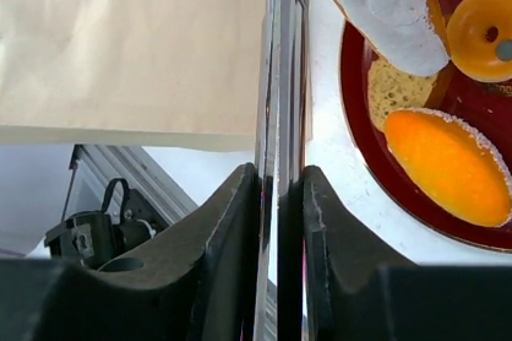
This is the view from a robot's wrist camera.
How long is the slice located at <448, 158> physically? (in centimeters) A rough figure will do. Answer in JSON. Answer: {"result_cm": 11}
How wide is the slice located at <448, 158> where the fingers would close on it? (in centimeters) A rough figure will do. Answer in JSON. Answer: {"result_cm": 6}
Determine the distance from the donut located at <497, 23> to the slice located at <448, 158>. (in centimeters) A rough figure will do. Answer in JSON. Answer: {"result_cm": 10}
